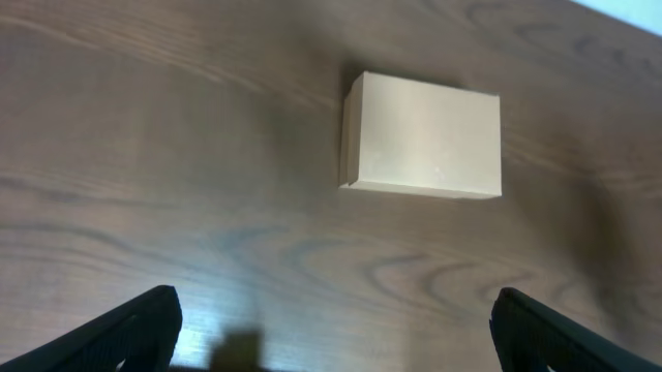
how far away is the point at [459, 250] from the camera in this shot Around 52.2cm.
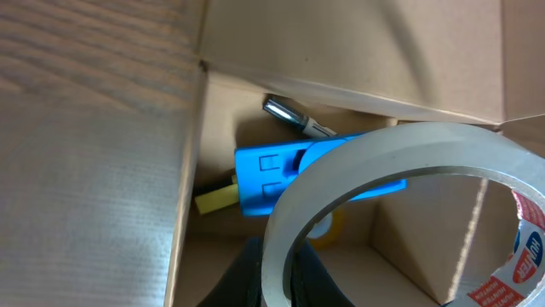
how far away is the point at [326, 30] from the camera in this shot Around 14.7cm.
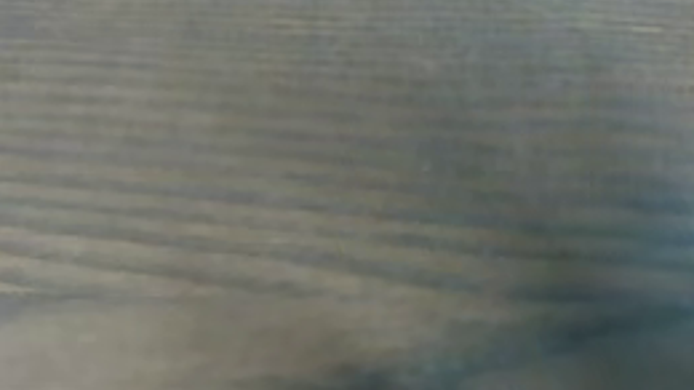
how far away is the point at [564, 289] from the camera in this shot Around 19.5cm.
